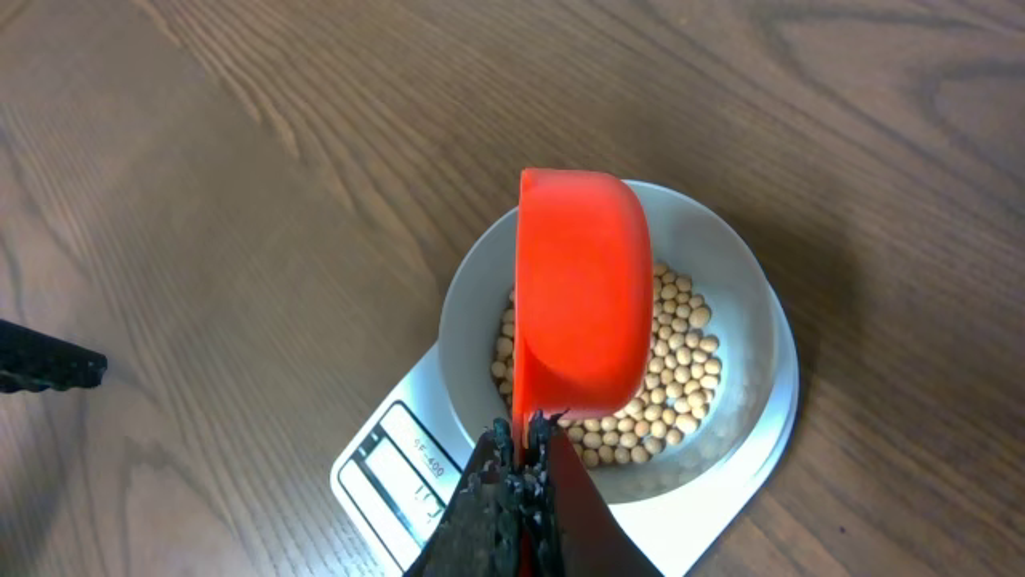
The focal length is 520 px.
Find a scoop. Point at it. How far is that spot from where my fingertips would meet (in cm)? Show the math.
Where the fingertips would meet: at (506, 476), depth ≈ 9.5 cm
Scoop: at (582, 234), depth ≈ 10.4 cm
Forward = object depth - fingertip depth = 10.4 - 9.5 = 0.9 cm
Right of the fingertips ≈ 1.5 cm
Down from the fingertips ≈ -4.5 cm
Distance = √(forward² + right² + down²) = √(0.9² + 1.5² + (-4.5)²) = 4.8 cm
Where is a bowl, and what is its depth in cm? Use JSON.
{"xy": [695, 242], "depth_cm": 19.8}
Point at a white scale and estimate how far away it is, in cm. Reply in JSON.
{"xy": [396, 472], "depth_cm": 25.8}
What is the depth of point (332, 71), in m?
0.400
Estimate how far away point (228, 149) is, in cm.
40.6
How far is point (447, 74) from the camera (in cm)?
36.2
